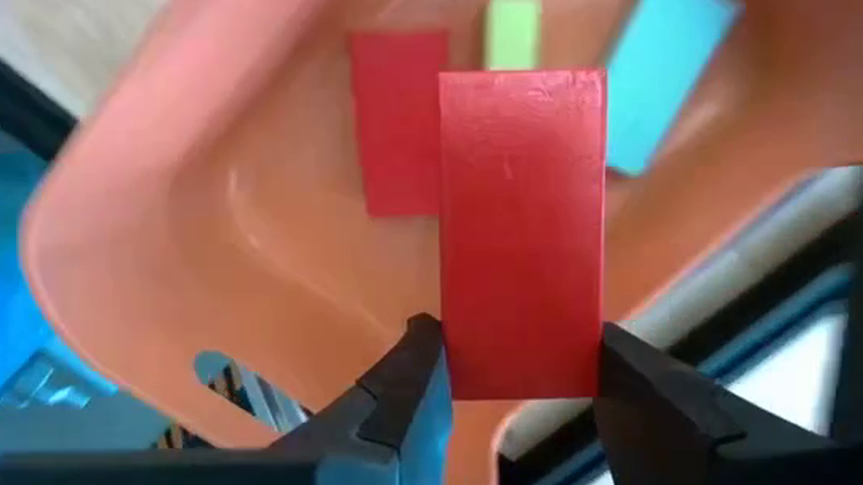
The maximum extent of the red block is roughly 0.058 metres.
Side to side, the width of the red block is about 0.029 metres.
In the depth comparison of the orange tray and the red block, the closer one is the red block.
